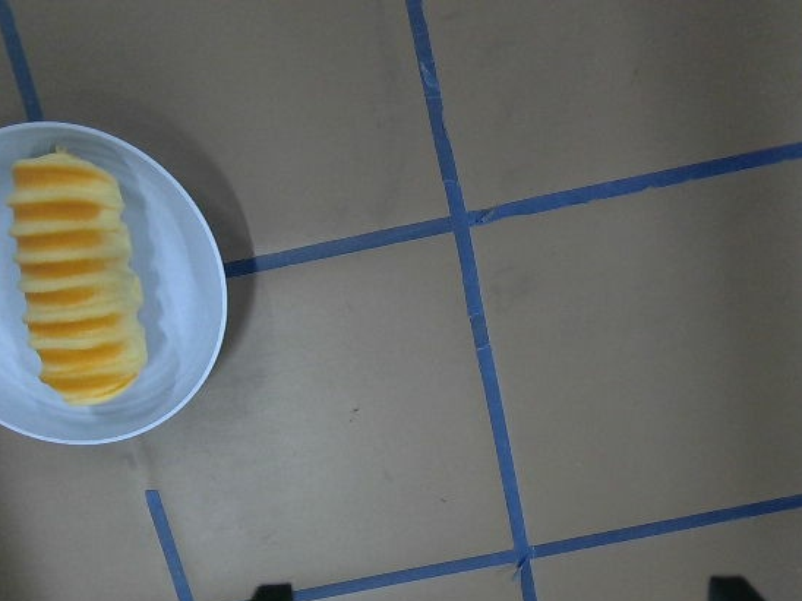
Whats the length of the bread
Looks like 0.152 m.
need distance the plate @ x=174, y=255 to the bread @ x=81, y=285
The distance is about 0.060 m.
The bread — depth?
Its depth is about 0.398 m.
